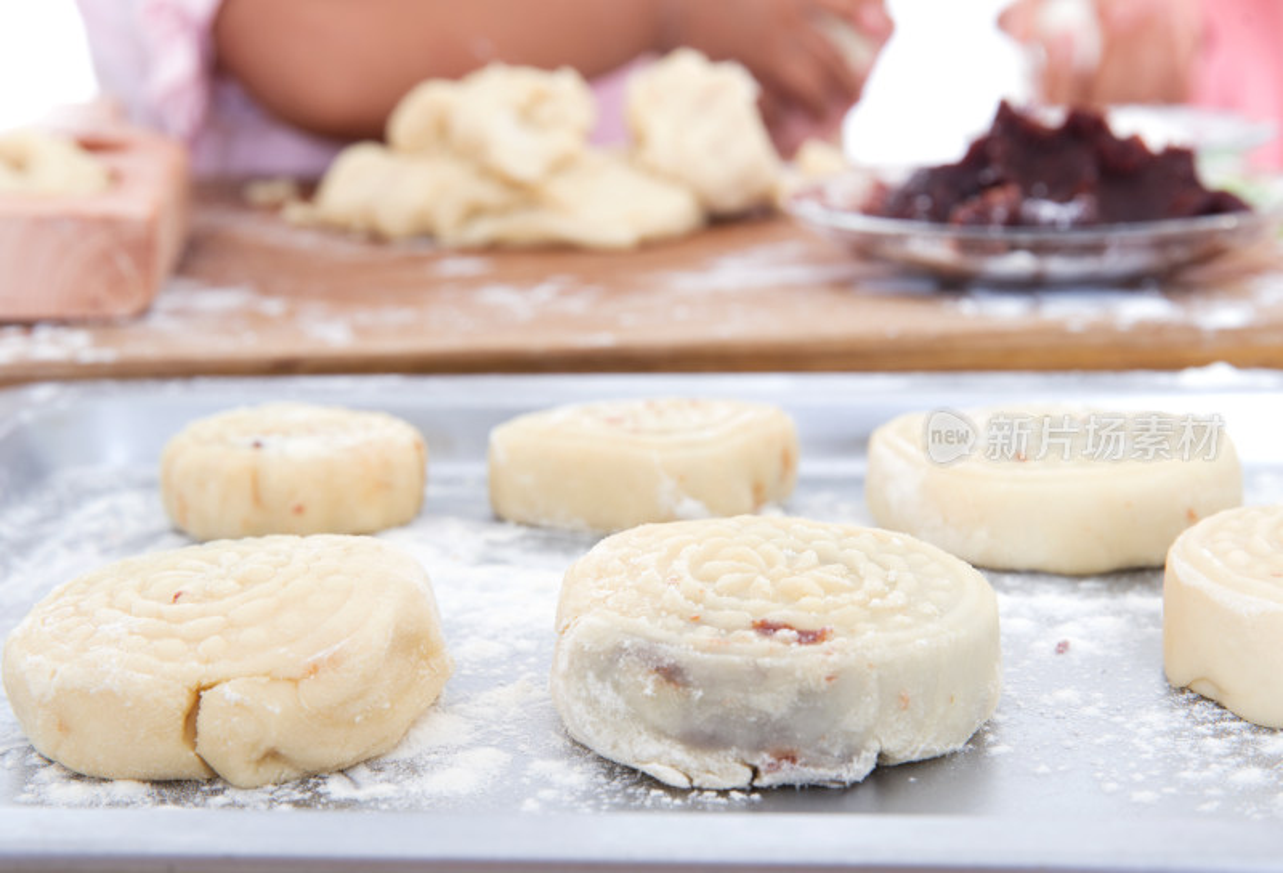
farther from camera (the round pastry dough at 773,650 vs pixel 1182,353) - Pixel 1182,353
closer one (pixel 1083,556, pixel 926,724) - Pixel 926,724
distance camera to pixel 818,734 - 377 mm
